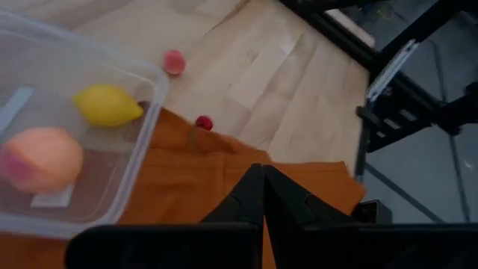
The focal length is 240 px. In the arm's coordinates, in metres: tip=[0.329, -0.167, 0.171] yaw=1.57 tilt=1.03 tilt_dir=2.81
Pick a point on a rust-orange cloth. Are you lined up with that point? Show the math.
Rust-orange cloth: at (196, 164)
Going straight down, the gripper lands at: (166, 243)
Error right in the picture ≈ 0.017 m
Error up in the picture ≈ 0.083 m
Picture right, in the arm's axes = (cos(yaw), sin(yaw)) = (cos(1.57), sin(1.57)) = (0.001, 1.000)
Picture up, in the arm's axes = (-sin(yaw), cos(yaw)) = (-1.000, 0.001)
Move = error right · picture right + error up · picture up = 0.017 · (0.001, 1.000) + 0.083 · (-1.000, 0.001) = (-0.083, 0.017) m
Goal = tip + move = (0.329, -0.167) + (-0.083, 0.017) = (0.246, -0.150) m
Length of the move = √((-0.083)² + 0.017²) = 0.085 m
Lined up (within 0.02 m)? 0.085 ≥ 0.02, so no
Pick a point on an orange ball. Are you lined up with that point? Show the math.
Orange ball: at (42, 152)
Going straight down, the gripper lands at: (166, 243)
Error right in the picture ≈ -0.115 m
Error up in the picture ≈ 0.047 m
Picture right, in the arm's axes = (cos(yaw), sin(yaw)) = (cos(1.57), sin(1.57)) = (0.001, 1.000)
Picture up, in the arm's axes = (-sin(yaw), cos(yaw)) = (-1.000, 0.001)
Move = error right · picture right + error up · picture up = -0.115 · (0.001, 1.000) + 0.047 · (-1.000, 0.001) = (-0.047, -0.115) m
Goal = tip + move = (0.329, -0.167) + (-0.047, -0.115) = (0.282, -0.282) m
Length of the move = √((-0.047)² + (-0.115)²) = 0.124 m
Lined up (within 0.02 m)? 0.124 ≥ 0.02, so no
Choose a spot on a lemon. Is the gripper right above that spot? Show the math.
Lemon: at (108, 107)
Going straight down, the gripper lands at: (166, 243)
Error right in the picture ≈ -0.085 m
Error up in the picture ≈ 0.109 m
Picture right, in the arm's axes = (cos(yaw), sin(yaw)) = (cos(1.57), sin(1.57)) = (0.001, 1.000)
Picture up, in the arm's axes = (-sin(yaw), cos(yaw)) = (-1.000, 0.001)
Move = error right · picture right + error up · picture up = -0.085 · (0.001, 1.000) + 0.109 · (-1.000, 0.001) = (-0.109, -0.085) m
Goal = tip + move = (0.329, -0.167) + (-0.109, -0.085) = (0.220, -0.252) m
Length of the move = √((-0.109)² + (-0.085)²) = 0.138 m
Lined up (within 0.02 m)? 0.138 ≥ 0.02, so no
